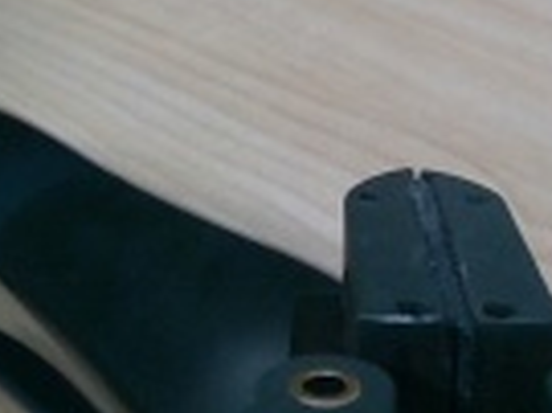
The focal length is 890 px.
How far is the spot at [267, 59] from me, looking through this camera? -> I'd estimate 13.4in.
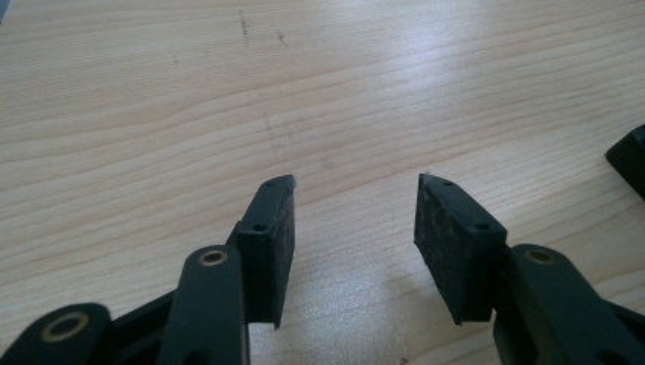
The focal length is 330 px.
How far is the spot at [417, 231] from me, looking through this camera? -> I'd estimate 4.6in.
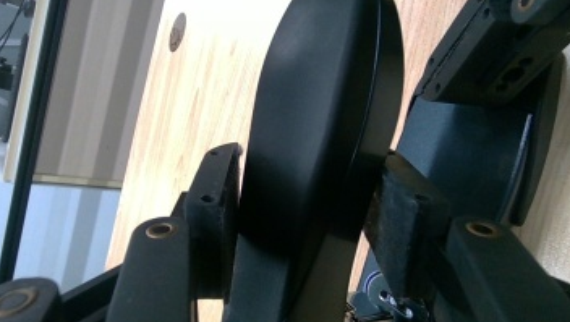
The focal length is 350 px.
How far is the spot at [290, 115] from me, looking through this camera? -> I'd estimate 3.0in.
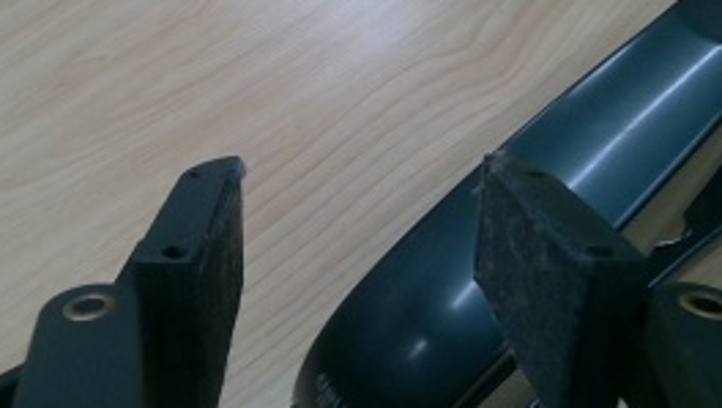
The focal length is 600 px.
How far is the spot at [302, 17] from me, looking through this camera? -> I'd estimate 12.7in.
